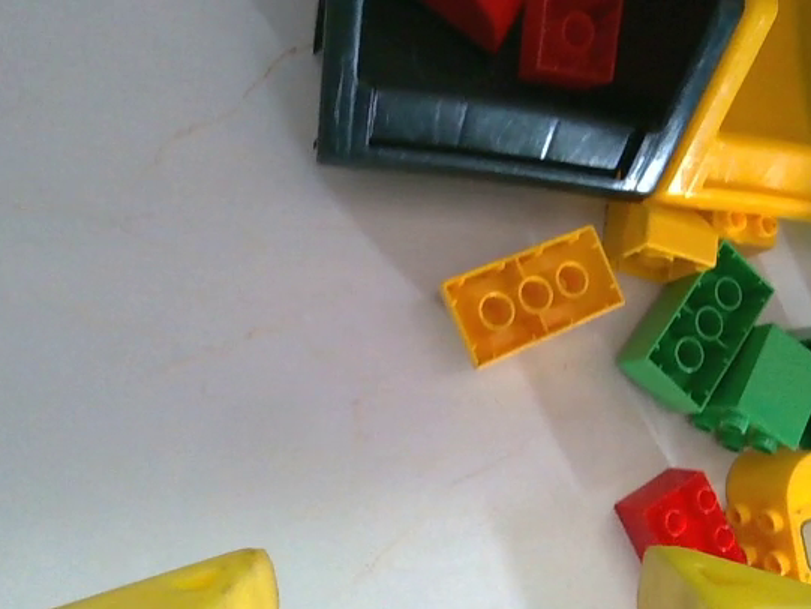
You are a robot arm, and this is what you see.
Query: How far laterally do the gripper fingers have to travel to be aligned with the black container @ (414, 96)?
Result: Left 1.2cm.
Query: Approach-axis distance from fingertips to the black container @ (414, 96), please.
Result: Approx. 12.6cm.
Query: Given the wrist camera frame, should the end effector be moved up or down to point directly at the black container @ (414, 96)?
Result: Up.
